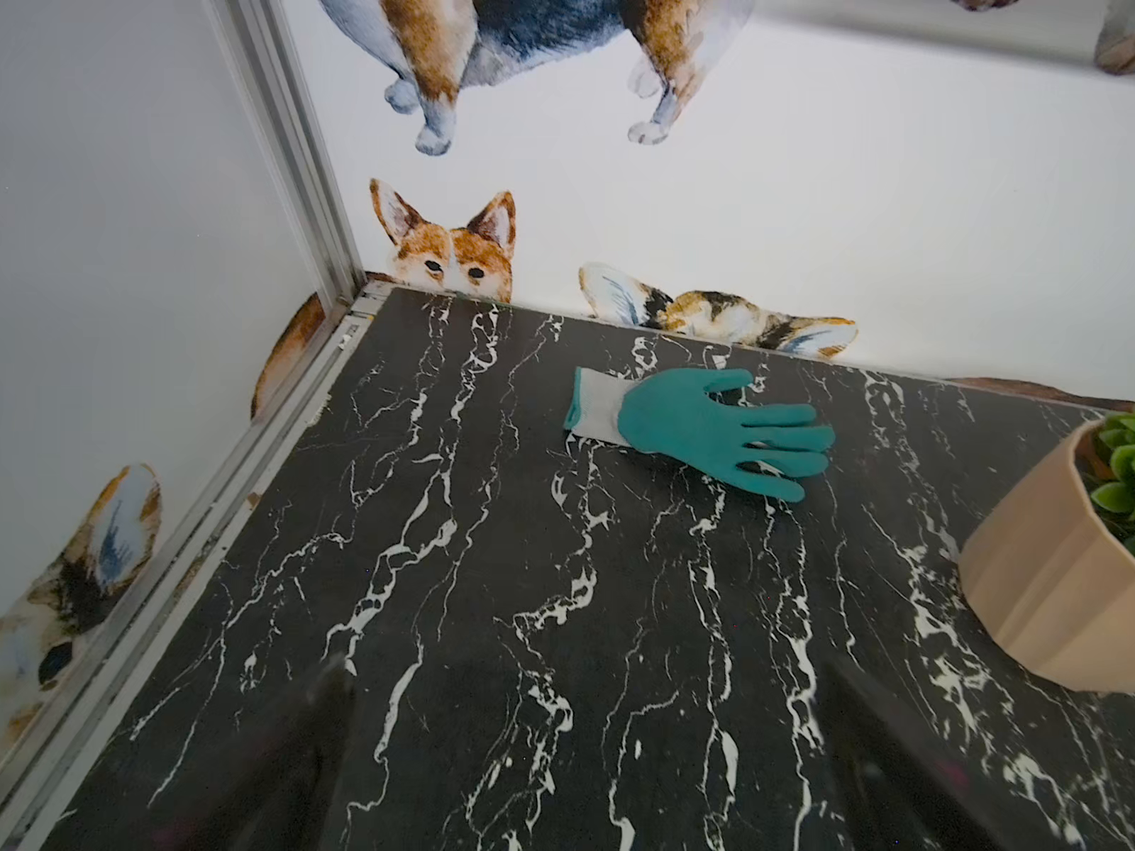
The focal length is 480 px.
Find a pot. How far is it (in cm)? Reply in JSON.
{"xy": [1070, 604], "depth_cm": 26.7}
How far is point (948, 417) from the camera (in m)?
0.459
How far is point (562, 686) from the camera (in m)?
0.292
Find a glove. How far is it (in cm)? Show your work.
Position in the image: (655, 415)
Opposite edges: (577, 374), (826, 456)
Span in the image = √((826 - 577)² + (456 - 374)²) = 262 px
Actual span ≈ 21.7 cm
Distance from the camera = focal length × actual span / span in the image = 480 × 21.7 / 262 = 39.8 cm
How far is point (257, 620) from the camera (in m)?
0.301
